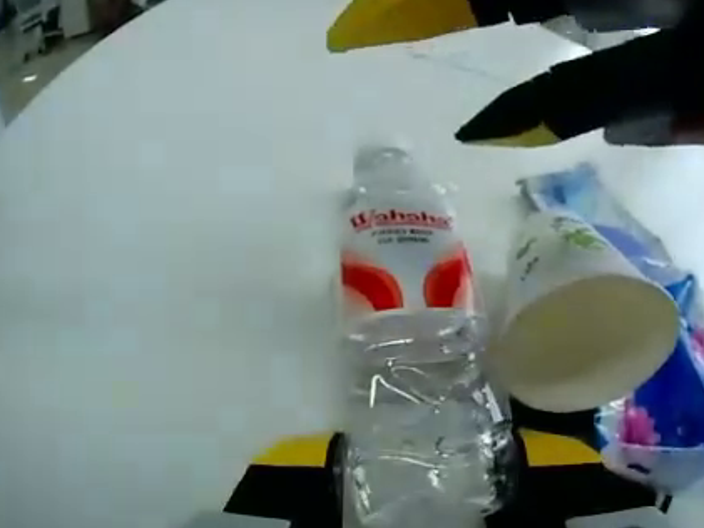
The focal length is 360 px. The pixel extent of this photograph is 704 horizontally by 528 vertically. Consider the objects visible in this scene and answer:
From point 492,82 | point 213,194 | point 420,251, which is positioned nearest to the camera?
point 420,251

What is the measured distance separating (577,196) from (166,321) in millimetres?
278

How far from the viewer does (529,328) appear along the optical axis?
100 mm

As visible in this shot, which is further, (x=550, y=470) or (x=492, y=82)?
(x=492, y=82)

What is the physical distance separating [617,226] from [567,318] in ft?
0.64

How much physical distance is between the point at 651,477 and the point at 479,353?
4.10 inches

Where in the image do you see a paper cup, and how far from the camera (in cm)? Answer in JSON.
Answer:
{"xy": [582, 314], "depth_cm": 9.3}

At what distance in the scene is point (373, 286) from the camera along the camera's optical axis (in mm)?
112

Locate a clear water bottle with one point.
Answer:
[413,358]

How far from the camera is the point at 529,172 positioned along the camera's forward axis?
25.4 cm

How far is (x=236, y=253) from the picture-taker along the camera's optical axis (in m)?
0.17

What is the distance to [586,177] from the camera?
9.09 inches

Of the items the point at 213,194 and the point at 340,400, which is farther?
the point at 213,194

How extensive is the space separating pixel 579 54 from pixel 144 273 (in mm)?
981

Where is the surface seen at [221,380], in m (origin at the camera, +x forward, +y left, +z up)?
(0.137, 0.056, -0.047)

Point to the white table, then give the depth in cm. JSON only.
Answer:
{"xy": [144, 258], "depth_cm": 16.5}

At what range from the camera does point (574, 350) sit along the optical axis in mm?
100

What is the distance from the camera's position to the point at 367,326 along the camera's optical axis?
4.22 inches

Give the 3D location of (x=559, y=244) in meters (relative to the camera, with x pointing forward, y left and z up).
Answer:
(0.106, -0.070, 0.007)

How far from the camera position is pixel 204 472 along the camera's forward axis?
114 millimetres
